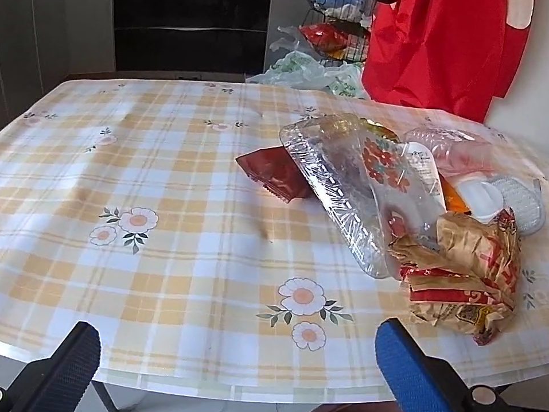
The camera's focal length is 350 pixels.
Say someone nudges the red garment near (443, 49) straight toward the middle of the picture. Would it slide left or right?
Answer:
left
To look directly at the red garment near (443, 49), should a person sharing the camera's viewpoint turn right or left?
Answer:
right
